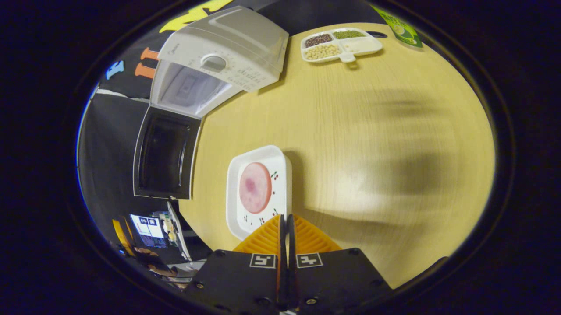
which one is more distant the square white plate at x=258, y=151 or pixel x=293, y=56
Pixel x=293, y=56
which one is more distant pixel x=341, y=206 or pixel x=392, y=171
Pixel x=341, y=206
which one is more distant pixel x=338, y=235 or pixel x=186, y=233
Pixel x=186, y=233
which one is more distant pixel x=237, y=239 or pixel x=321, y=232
Pixel x=237, y=239
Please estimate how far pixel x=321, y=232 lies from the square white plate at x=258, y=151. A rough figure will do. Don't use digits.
One hundred thirty-five millimetres
